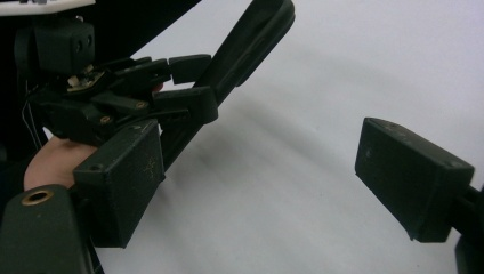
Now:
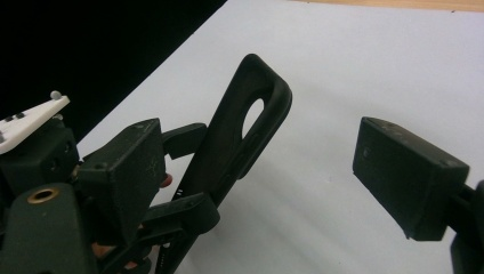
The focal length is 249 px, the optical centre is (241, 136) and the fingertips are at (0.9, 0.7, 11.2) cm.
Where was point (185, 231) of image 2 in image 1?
[190, 115]
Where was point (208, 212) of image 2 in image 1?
[210, 105]
